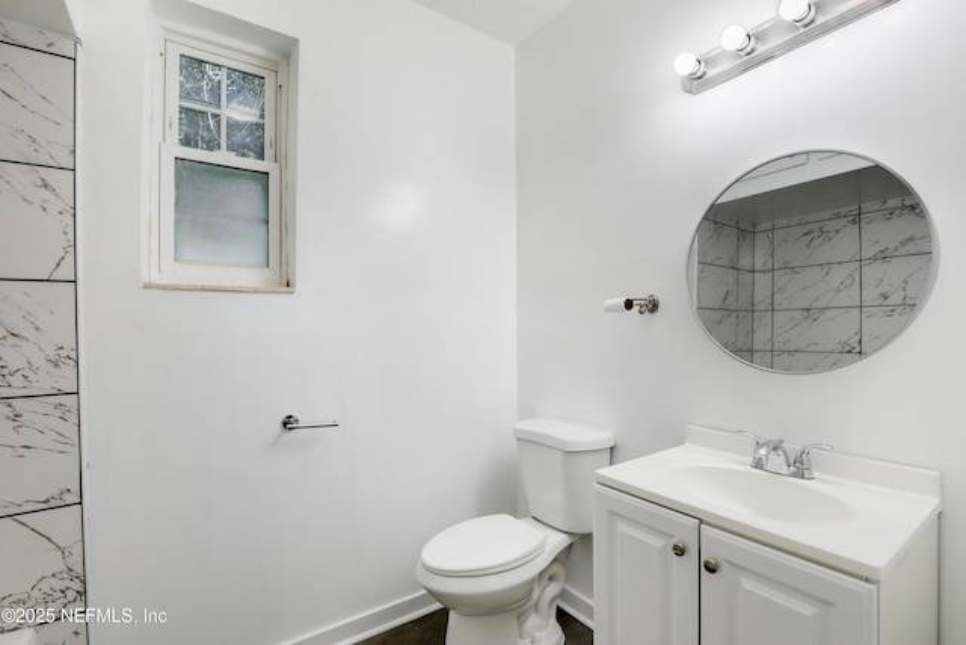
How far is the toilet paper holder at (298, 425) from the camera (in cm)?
164.1
